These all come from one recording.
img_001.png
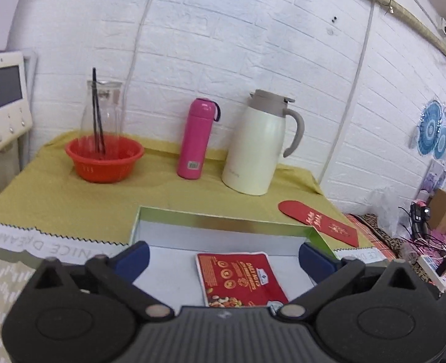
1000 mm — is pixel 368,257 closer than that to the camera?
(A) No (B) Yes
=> (B) Yes
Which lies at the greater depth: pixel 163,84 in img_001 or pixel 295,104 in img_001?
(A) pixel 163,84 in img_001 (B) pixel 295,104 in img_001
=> (B) pixel 295,104 in img_001
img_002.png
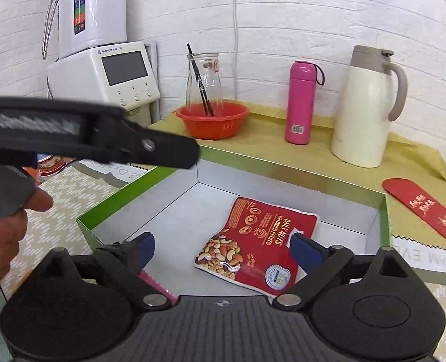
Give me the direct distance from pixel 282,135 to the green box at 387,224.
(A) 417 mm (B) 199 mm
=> (A) 417 mm
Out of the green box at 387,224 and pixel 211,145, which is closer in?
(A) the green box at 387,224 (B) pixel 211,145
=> (A) the green box at 387,224
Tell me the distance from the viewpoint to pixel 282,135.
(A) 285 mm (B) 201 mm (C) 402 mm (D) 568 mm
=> (D) 568 mm
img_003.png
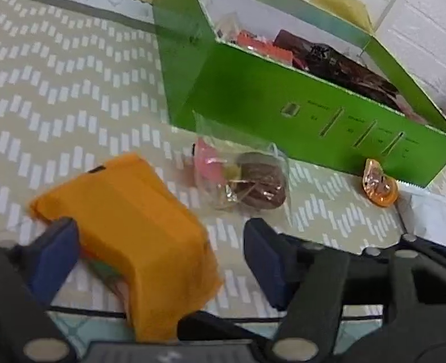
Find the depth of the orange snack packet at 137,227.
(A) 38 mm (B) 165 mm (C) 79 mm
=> (B) 165 mm
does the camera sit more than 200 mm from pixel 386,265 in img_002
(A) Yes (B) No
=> (B) No
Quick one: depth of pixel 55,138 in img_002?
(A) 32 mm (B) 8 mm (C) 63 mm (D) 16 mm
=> (C) 63 mm
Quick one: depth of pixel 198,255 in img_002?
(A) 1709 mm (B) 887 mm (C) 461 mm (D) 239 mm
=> (D) 239 mm
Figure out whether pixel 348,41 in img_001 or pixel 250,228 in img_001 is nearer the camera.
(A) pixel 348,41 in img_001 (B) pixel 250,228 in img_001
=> (B) pixel 250,228 in img_001
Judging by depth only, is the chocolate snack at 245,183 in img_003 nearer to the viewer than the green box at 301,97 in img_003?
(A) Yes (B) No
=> (A) Yes
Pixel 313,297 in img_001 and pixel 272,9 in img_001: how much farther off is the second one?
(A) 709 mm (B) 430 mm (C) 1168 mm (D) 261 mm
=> (B) 430 mm
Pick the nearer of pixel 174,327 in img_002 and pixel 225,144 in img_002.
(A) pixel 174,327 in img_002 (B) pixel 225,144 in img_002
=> (A) pixel 174,327 in img_002
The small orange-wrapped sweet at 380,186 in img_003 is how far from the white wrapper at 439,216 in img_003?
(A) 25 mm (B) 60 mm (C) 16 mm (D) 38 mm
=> (B) 60 mm
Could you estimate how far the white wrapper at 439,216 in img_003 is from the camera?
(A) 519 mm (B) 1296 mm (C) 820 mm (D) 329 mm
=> (D) 329 mm
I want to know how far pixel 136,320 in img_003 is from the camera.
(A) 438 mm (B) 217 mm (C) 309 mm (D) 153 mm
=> (D) 153 mm
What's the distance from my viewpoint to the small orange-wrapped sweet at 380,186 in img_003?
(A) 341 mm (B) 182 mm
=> (A) 341 mm
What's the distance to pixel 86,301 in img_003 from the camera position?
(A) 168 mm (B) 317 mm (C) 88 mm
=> (A) 168 mm
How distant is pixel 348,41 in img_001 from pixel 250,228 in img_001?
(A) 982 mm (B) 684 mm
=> (B) 684 mm
